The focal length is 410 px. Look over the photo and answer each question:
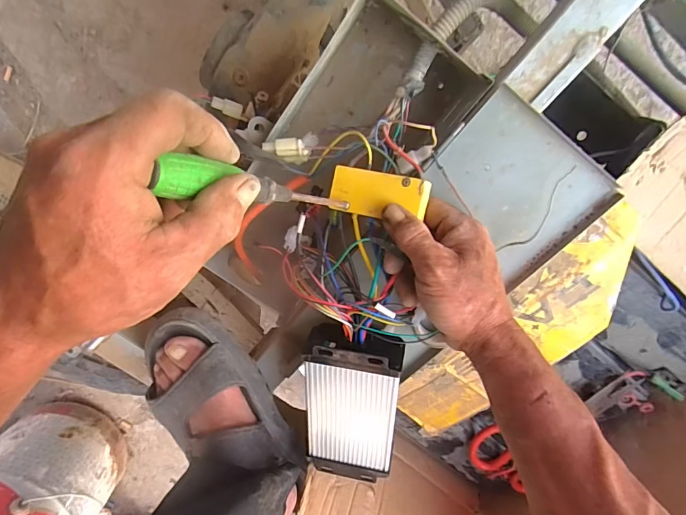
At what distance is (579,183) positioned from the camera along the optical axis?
0.33 m

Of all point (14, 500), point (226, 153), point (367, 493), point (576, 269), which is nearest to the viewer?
point (226, 153)

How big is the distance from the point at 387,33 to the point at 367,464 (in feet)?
1.40

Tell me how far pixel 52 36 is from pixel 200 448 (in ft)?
3.12

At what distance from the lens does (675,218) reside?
0.34 metres

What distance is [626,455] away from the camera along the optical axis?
17.69 inches

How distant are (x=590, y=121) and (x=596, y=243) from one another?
0.771ft

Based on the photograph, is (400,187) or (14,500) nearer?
(400,187)

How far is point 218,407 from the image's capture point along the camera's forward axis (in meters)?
0.43

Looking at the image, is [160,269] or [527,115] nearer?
[160,269]

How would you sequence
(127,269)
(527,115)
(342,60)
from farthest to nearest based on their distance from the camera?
(342,60)
(527,115)
(127,269)

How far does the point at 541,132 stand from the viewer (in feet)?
1.05

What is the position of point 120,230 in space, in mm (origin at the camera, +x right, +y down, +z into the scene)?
(-92, -11, 170)

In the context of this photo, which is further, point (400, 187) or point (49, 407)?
point (49, 407)

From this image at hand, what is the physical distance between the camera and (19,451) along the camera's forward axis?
81.4 centimetres

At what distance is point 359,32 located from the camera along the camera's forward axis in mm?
392

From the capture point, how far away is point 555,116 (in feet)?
1.67

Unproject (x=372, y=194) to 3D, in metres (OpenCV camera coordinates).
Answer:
(0.024, -0.051, 0.332)

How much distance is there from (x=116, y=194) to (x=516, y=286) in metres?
0.32

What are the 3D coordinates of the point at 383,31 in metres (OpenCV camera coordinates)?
(0.039, -0.215, 0.391)

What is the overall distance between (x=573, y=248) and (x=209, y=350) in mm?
361

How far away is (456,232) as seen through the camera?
1.019 ft
